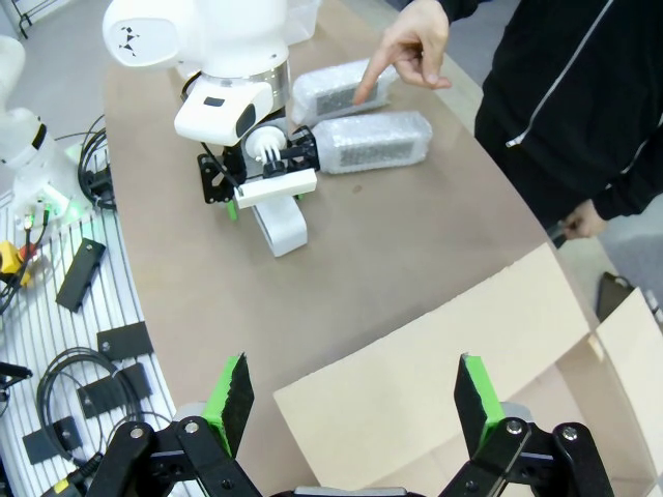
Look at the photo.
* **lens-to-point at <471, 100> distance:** 1.776 m
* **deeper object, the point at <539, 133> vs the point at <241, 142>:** The point at <539, 133>
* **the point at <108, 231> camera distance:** 0.683 m
